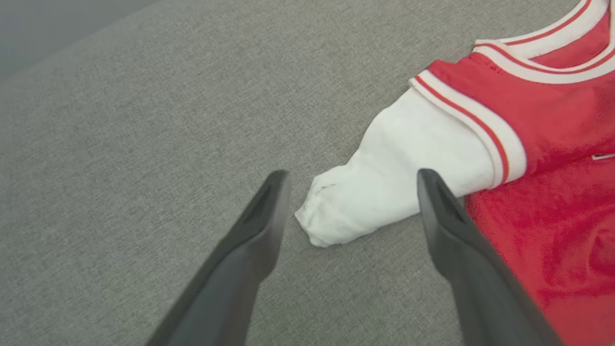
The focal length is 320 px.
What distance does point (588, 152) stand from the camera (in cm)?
16.7

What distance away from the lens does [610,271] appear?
0.499ft

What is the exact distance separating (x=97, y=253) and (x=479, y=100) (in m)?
0.24

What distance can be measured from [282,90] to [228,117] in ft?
0.13

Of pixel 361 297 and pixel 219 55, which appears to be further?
pixel 219 55

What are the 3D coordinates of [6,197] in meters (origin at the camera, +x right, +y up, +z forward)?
(-0.191, -0.015, 0.217)

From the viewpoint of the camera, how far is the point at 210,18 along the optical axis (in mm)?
260

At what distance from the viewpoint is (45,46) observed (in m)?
0.46

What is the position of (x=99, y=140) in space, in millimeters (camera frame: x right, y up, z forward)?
(-137, 22, 224)

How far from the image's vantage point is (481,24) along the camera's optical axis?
23.5cm

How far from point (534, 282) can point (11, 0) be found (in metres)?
0.59

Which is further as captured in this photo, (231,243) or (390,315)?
(390,315)

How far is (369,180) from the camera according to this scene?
180 mm

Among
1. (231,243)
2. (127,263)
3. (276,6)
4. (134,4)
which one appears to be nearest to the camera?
(231,243)

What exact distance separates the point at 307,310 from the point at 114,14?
1.619 feet

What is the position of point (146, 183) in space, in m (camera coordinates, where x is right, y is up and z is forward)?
(-0.099, -0.006, 0.211)

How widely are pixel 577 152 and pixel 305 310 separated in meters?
0.17

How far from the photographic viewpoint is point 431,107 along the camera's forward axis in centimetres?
19.0

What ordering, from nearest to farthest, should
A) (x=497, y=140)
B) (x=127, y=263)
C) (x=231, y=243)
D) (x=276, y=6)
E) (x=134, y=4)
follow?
(x=231, y=243), (x=497, y=140), (x=127, y=263), (x=276, y=6), (x=134, y=4)

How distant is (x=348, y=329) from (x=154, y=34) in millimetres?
254

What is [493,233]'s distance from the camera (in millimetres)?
171

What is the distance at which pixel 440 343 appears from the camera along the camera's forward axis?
0.17 metres

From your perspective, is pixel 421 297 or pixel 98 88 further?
pixel 98 88
